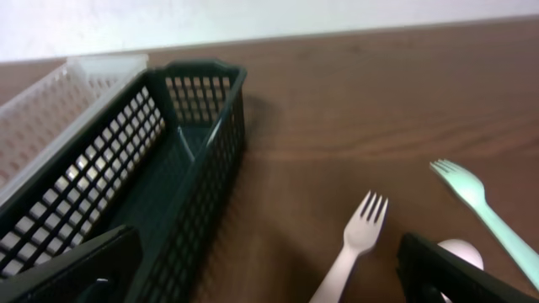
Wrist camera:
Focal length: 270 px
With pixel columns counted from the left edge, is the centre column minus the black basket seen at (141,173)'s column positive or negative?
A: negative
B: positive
B
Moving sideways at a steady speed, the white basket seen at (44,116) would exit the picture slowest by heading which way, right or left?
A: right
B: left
A
